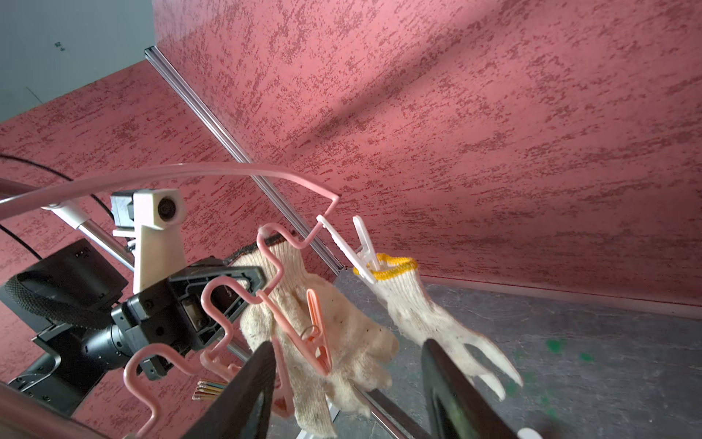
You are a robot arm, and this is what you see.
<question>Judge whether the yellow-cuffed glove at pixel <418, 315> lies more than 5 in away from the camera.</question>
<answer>yes</answer>
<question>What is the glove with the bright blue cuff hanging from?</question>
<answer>No glove here has a blue cuff; the one hanging from a pale clip has a yellow cuff.</answer>
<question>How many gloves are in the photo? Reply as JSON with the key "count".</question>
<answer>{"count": 2}</answer>
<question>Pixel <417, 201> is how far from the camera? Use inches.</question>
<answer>20.9 in</answer>
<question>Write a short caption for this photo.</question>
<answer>Gloves and a pink hanger near a robot arm</answer>
